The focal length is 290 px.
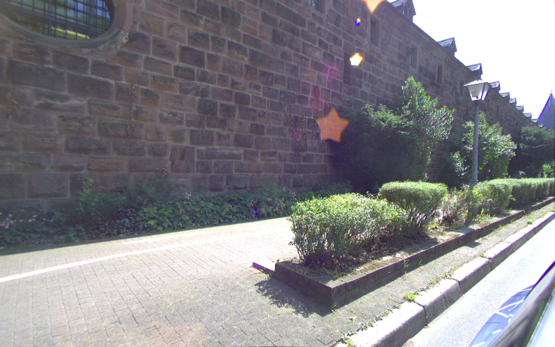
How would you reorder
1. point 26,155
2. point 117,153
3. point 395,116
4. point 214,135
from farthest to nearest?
1. point 395,116
2. point 214,135
3. point 117,153
4. point 26,155

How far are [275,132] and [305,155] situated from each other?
159 centimetres

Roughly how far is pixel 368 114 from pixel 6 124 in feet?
33.1

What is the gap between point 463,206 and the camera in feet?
20.0

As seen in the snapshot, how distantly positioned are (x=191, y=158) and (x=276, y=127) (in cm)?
313

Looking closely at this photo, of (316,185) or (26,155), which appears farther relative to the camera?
(316,185)

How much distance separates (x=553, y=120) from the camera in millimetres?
69813

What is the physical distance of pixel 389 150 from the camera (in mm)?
11357

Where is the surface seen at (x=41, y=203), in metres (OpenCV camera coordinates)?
(-4.45, 0.62, 5.49)

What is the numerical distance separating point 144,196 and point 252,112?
13.3 feet

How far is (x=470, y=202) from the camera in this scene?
6120mm

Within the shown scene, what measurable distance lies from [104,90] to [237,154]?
3.61 meters

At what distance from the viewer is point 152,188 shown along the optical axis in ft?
19.6

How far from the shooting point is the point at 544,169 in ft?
119

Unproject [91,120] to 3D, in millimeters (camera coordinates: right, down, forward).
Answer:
(-3814, -1010, 6014)

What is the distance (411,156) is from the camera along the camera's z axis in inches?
476

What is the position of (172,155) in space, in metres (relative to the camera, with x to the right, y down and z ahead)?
(-2.53, -0.36, 7.17)

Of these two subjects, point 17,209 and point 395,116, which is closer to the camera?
point 17,209

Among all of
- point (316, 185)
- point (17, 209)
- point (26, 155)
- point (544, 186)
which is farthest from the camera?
point (544, 186)

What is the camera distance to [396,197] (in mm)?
4944

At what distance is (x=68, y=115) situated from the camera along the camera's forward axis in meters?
5.75

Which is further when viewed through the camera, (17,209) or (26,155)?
(26,155)

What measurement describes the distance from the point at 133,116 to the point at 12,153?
2.22 m
